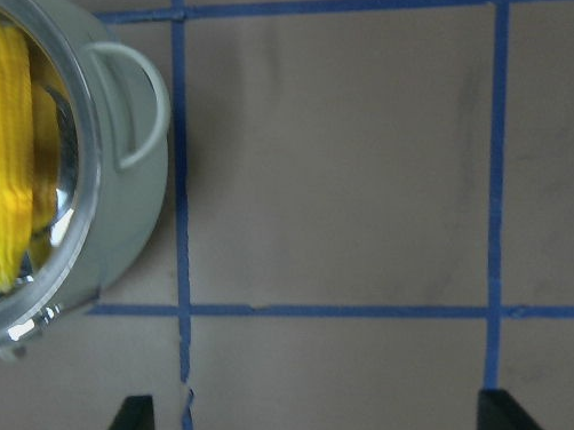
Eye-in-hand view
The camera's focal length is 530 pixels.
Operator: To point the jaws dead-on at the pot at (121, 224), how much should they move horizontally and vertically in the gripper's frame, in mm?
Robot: 109 mm left, 33 mm up
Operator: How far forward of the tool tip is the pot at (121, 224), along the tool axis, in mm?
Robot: 176 mm
